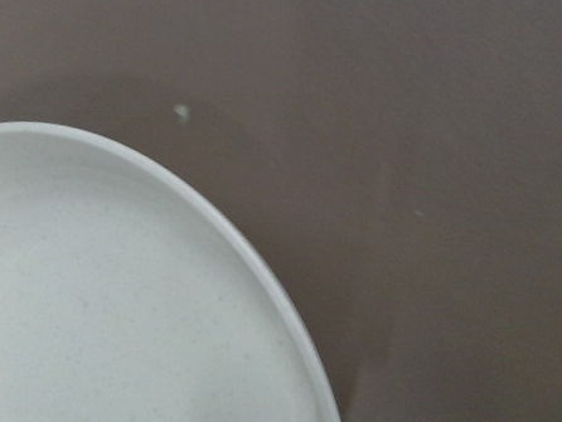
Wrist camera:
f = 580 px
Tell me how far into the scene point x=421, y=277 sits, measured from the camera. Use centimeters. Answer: It's about 17.6 centimeters away.
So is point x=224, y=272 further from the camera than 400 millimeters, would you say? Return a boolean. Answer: False
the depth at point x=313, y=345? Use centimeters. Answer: It's 18.9 centimeters away.
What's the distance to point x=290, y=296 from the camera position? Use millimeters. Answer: It's roughly 190 millimeters from the lens.
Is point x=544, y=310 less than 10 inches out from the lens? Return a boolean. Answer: True
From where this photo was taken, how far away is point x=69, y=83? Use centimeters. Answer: Maybe 20.7 centimeters.
